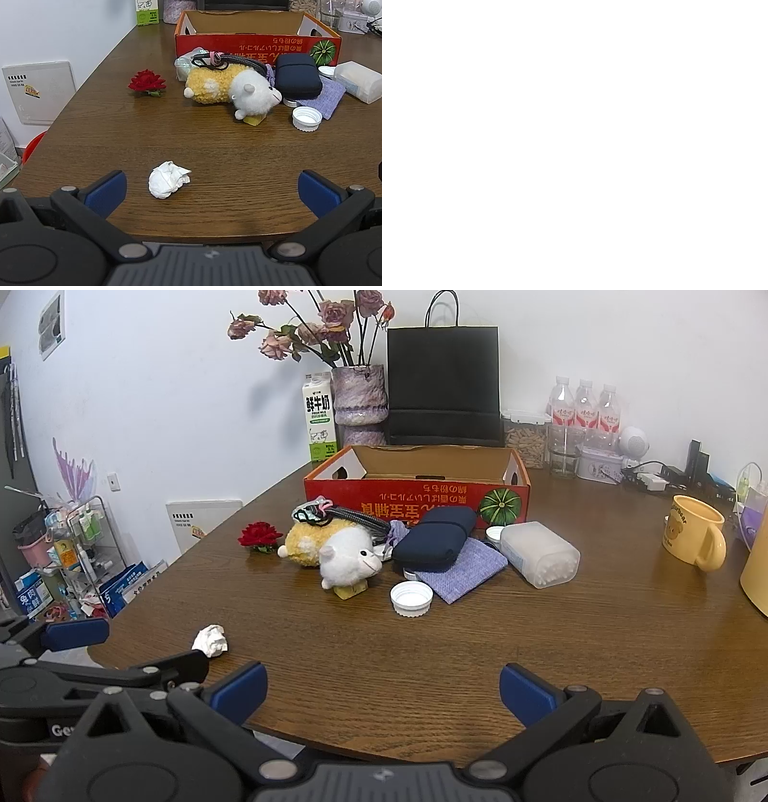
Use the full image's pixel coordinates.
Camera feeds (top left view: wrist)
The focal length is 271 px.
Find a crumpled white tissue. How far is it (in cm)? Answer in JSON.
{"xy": [167, 178], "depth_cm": 26.0}
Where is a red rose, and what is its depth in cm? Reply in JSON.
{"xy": [147, 82], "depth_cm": 42.9}
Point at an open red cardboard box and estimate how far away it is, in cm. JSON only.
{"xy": [256, 45], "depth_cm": 49.8}
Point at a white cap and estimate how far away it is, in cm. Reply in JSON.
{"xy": [306, 119], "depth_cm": 35.5}
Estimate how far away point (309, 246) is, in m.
0.061
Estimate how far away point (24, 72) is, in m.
1.051
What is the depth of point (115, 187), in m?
0.128
